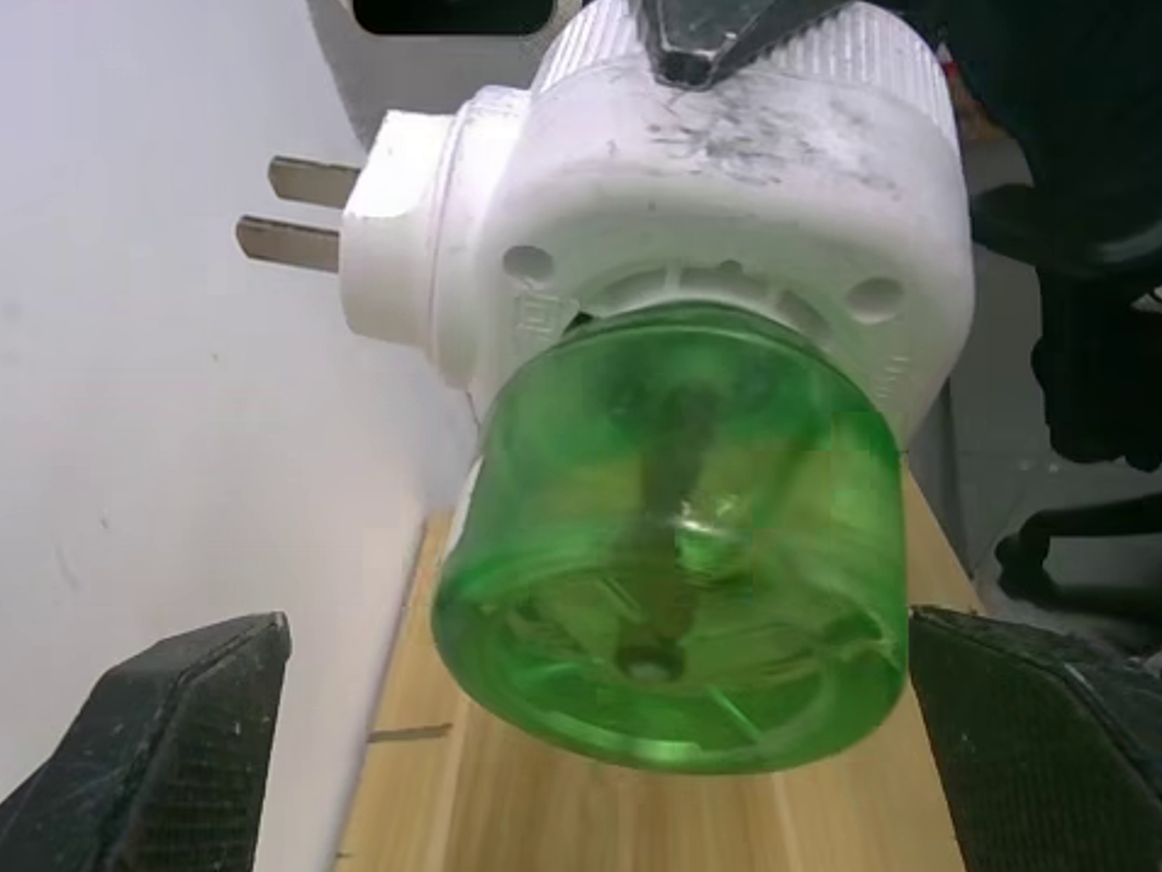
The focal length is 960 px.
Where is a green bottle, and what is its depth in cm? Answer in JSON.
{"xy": [673, 580], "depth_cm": 8.6}
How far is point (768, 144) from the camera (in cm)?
9.0
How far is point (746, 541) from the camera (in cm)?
8.4
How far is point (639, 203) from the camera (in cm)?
9.3
